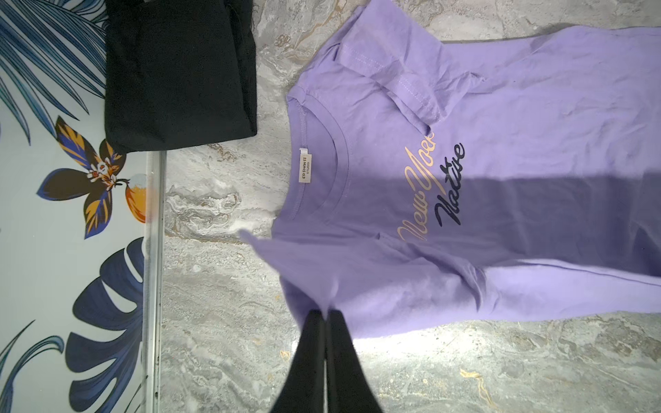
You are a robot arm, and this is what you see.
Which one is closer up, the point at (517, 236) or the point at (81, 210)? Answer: point at (81, 210)
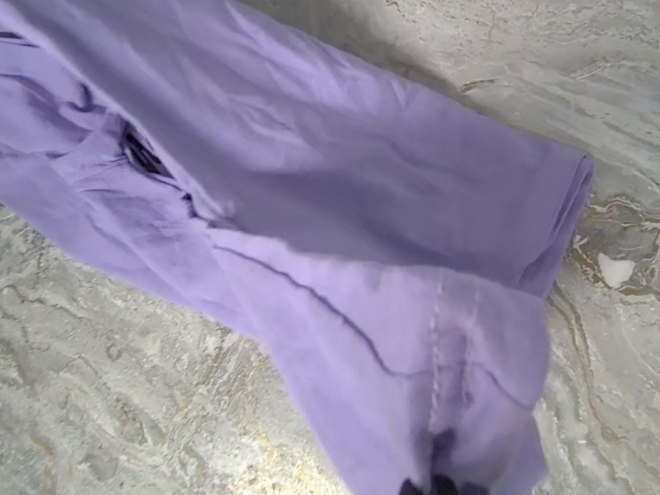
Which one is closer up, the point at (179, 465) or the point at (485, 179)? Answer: point at (485, 179)
